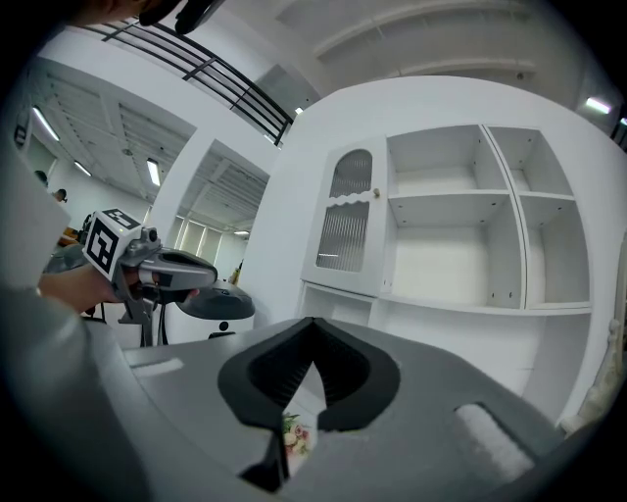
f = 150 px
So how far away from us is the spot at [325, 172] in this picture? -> Approx. 0.646 metres
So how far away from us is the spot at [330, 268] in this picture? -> Approx. 0.498 metres
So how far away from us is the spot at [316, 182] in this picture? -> Approx. 1.070 metres
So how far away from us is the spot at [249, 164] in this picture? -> Approx. 1.498 metres
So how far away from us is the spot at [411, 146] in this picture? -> Approx. 0.502 metres
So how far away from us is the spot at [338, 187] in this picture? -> Approx. 0.571 metres
